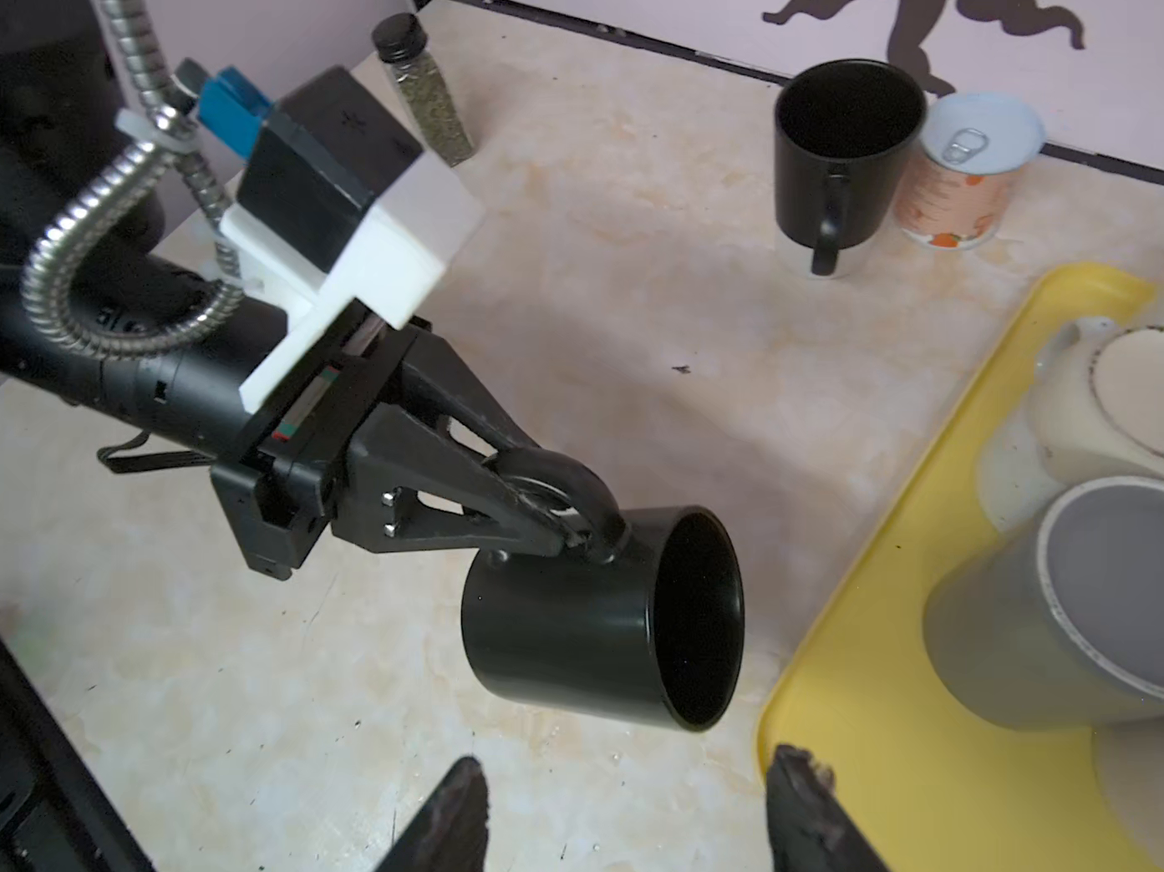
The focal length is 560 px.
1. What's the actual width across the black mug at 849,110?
approx. 7.7 cm
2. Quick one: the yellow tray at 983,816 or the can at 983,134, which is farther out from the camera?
the can
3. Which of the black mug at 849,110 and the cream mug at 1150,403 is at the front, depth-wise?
the cream mug
